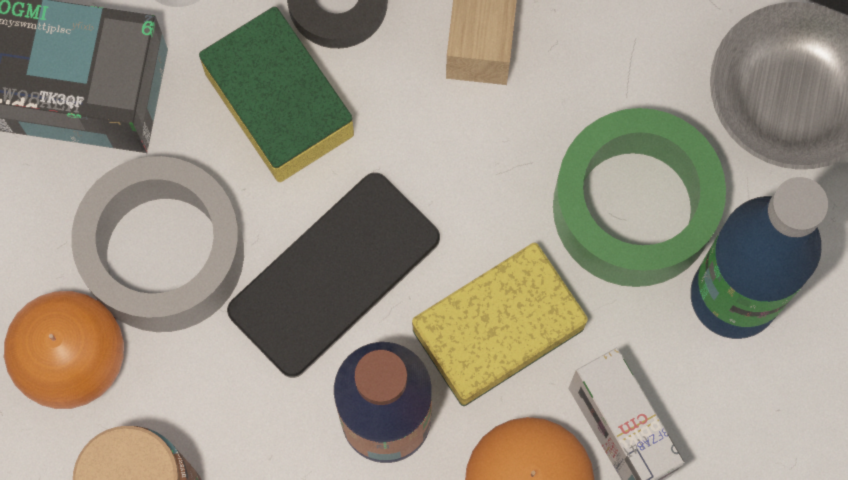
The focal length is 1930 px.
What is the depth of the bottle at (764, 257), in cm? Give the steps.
Physical span ≈ 5.8 cm
Endpoints: (724, 224), (800, 287)
Span in pixels = √((800 − 724)² + (287 − 224)²) = 99 px
Depth = focal length × physical span / span in pixels = 1930 × 5.8 / 99 = 113.1 cm
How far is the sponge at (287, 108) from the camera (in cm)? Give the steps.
Physical span ≈ 10.2 cm
Endpoints: (235, 30), (320, 157)
Span in pixels = √((320 − 235)² + (157 − 30)²) = 153 px
Depth = focal length × physical span / span in pixels = 1930 × 10.2 / 153 = 128.7 cm
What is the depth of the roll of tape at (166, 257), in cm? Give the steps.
Physical span ≈ 11.4 cm
Endpoints: (113, 168), (203, 319)
Span in pixels = √((203 − 113)² + (319 − 168)²) = 176 px
Depth = focal length × physical span / span in pixels = 1930 × 11.4 / 176 = 125.0 cm
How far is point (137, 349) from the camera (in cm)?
127.6
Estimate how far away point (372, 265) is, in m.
1.282
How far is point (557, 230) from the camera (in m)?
1.292
